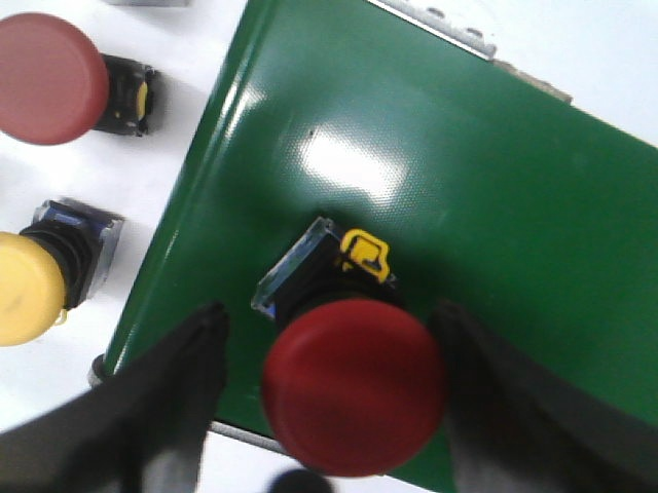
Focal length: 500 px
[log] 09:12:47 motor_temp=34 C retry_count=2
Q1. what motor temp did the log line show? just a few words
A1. 34 c

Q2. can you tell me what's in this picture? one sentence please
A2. a gripper is over a shiny green tray with a round red-topped part between its fingers, and similar red and yellow-topped parts lie on a white surface beside the tray.

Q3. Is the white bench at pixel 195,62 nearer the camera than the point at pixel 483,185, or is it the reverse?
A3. The point at pixel 483,185

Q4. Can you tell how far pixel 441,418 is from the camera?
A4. 11.0 centimetres

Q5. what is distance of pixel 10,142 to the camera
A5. 22.0 centimetres

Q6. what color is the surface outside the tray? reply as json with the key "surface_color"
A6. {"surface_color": "white"}

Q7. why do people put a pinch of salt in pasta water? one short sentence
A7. it seasons the pasta while it cooks.

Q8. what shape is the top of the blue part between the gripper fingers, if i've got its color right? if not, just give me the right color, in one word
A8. red

